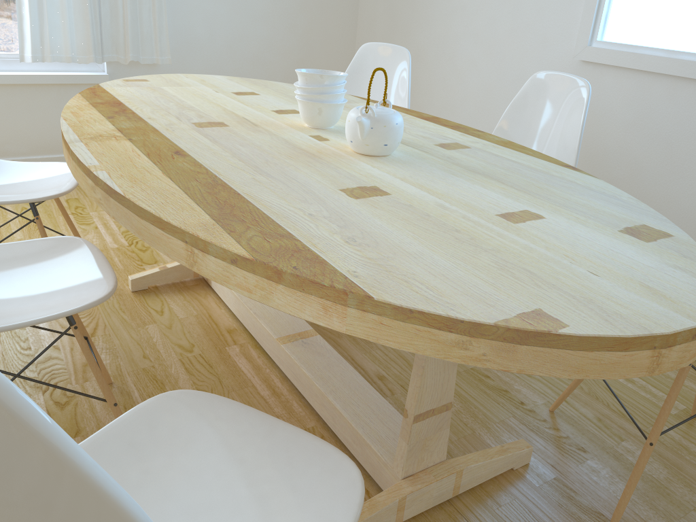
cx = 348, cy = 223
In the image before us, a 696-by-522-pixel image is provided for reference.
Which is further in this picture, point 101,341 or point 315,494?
point 101,341

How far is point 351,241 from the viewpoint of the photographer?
3.20ft

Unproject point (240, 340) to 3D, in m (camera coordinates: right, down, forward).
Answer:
(-0.36, 0.39, 1.99)

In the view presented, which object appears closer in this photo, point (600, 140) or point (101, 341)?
point (101, 341)

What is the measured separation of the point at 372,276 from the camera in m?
0.86

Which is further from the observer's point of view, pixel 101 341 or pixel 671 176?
pixel 671 176

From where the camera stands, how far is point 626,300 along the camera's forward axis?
2.82ft

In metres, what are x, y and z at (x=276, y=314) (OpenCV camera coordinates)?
(-0.23, 0.30, 1.98)

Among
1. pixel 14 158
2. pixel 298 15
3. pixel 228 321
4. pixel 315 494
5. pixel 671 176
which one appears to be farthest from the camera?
pixel 298 15

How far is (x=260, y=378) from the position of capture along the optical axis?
1.81 m

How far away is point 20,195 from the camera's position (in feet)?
5.89

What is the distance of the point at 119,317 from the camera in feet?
6.76

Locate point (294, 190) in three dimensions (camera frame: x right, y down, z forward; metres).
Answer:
(-0.11, -0.06, 1.19)

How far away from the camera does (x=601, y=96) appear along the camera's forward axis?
2.72 m

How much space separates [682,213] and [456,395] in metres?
1.37

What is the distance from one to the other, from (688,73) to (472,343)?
2.09 metres

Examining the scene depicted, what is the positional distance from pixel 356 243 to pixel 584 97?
4.56ft

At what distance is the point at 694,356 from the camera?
84 centimetres

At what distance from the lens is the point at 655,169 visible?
8.38ft

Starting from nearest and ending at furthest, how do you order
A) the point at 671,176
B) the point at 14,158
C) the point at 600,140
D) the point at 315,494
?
the point at 315,494 → the point at 671,176 → the point at 600,140 → the point at 14,158

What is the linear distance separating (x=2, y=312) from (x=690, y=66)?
96.2 inches

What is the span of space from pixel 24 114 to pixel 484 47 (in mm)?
2555

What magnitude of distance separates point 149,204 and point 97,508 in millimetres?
716
